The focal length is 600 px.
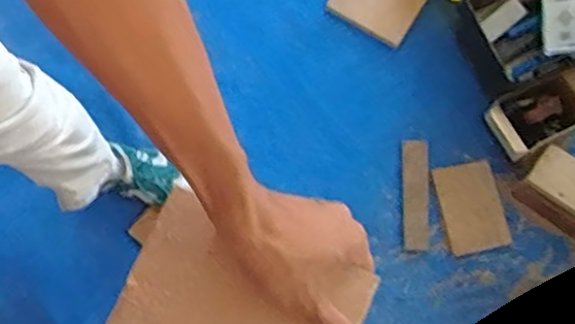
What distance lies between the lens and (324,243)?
402 millimetres

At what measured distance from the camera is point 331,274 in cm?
40.7

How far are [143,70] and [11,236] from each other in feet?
3.249

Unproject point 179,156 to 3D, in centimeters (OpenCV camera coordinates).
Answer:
(-6.3, -0.3, 35.2)

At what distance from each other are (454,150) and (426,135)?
0.065 metres

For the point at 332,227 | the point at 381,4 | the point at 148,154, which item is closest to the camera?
the point at 332,227

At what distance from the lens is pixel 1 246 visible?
116.3cm

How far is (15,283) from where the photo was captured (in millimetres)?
1150

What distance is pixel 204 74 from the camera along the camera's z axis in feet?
1.114

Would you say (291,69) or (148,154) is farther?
(291,69)

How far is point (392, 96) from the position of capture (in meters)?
1.252

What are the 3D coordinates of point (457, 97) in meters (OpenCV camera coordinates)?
(0.342, -0.130, 1.212)

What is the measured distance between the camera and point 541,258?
3.922 ft

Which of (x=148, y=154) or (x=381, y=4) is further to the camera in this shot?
(x=381, y=4)

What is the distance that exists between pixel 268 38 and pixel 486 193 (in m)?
0.556

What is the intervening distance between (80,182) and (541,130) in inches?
34.33

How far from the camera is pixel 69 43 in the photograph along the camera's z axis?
12.25 inches

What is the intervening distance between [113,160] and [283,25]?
481 millimetres

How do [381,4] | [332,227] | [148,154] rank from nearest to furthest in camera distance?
[332,227]
[148,154]
[381,4]

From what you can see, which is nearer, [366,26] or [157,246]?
[157,246]

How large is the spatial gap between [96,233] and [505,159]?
807mm

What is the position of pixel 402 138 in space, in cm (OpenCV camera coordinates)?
(23.6, -4.8, 123.5)

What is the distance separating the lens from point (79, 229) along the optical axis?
1164 millimetres
